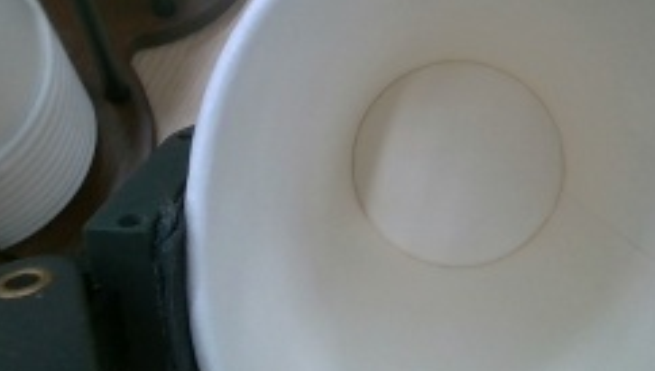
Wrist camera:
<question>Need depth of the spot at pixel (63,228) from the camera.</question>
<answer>0.191 m</answer>
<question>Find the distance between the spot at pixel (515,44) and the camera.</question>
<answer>0.107 m</answer>
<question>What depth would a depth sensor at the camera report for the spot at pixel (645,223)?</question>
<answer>0.089 m</answer>
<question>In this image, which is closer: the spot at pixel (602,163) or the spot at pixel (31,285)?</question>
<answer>the spot at pixel (31,285)</answer>
